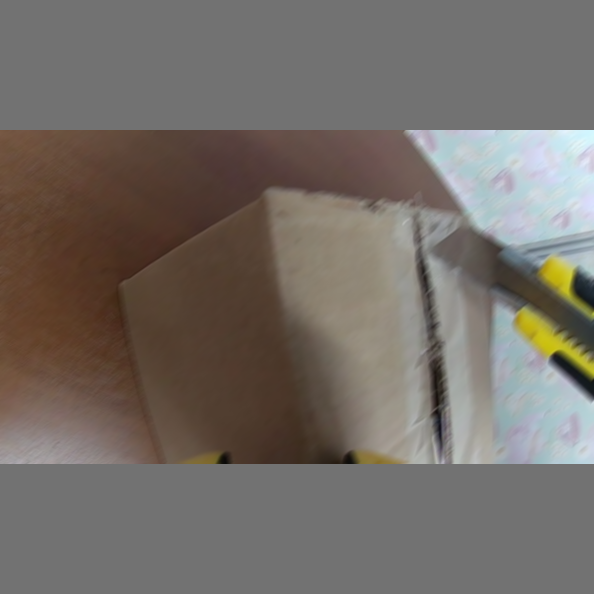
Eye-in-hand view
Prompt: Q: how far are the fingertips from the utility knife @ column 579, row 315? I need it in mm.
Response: approximately 95 mm

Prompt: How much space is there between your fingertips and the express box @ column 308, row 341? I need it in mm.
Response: approximately 35 mm

